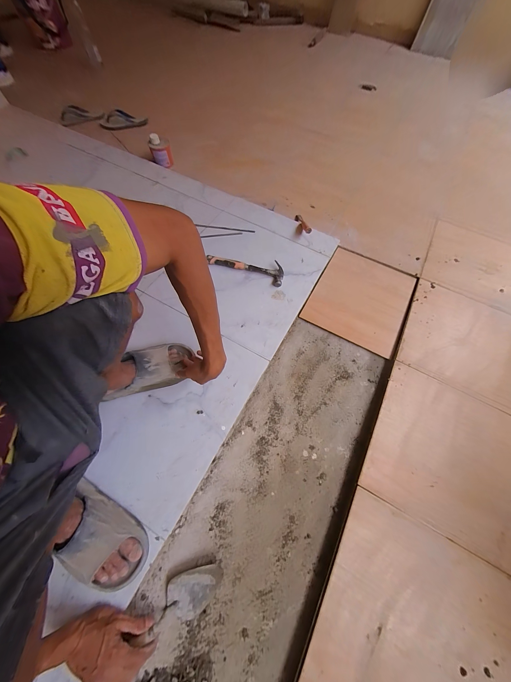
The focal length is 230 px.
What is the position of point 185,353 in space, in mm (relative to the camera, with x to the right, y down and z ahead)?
(-208, 37, 683)

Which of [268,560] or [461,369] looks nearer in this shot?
[268,560]

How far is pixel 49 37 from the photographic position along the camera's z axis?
62.18 inches

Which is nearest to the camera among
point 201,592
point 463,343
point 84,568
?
point 84,568

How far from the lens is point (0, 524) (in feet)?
0.863

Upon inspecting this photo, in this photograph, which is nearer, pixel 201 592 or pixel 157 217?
pixel 157 217

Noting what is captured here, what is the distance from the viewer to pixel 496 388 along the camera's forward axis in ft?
2.337

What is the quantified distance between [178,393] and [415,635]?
74.8 cm

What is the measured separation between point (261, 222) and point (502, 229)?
3.522 ft

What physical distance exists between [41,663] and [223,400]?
514 millimetres

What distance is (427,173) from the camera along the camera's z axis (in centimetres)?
121.7

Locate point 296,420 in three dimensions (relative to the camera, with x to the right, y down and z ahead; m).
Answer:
(0.123, 0.240, 0.696)

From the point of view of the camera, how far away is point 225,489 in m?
0.610

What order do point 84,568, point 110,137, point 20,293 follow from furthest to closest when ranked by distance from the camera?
point 110,137, point 84,568, point 20,293

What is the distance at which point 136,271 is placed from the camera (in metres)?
0.237

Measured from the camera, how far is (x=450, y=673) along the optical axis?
0.464 m

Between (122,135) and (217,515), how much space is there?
1826 mm

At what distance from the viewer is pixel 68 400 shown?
306 mm

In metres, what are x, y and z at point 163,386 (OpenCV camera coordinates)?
(-0.259, 0.127, 0.649)

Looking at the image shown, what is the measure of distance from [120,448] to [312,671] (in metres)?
0.611

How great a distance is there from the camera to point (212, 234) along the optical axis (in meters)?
0.935

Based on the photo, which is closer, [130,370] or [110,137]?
[130,370]

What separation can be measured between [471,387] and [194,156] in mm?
1651
